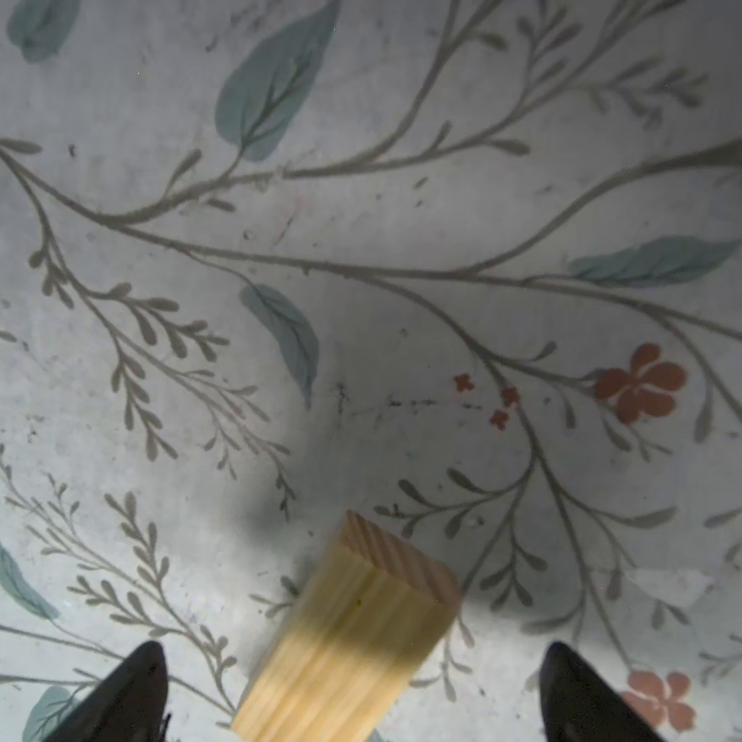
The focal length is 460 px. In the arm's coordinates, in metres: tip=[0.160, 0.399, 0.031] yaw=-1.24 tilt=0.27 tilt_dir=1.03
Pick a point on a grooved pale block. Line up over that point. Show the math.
Grooved pale block: at (371, 618)
Where the gripper would land: (355, 641)
Gap right in the image ≈ 0.003 m
Gap up in the image ≈ 0.006 m
Image right, in the arm's axes = (cos(yaw), sin(yaw)) = (cos(-1.24), sin(-1.24)) = (0.325, -0.946)
Image up, in the arm's axes = (-sin(yaw), cos(yaw)) = (0.946, 0.325)
Move = gap right * image right + gap up * image up = 0.003 * (0.325, -0.946) + 0.006 * (0.946, 0.325) = (0.007, -0.001) m
Goal = tip + move = (0.160, 0.399) + (0.007, -0.001) = (0.167, 0.398) m
Length of the move = sqrt(0.007^2 + (-0.001)^2) = 0.007 m
Lined up to begin with (within 0.02 m)? 0.007 < 0.02, so yes
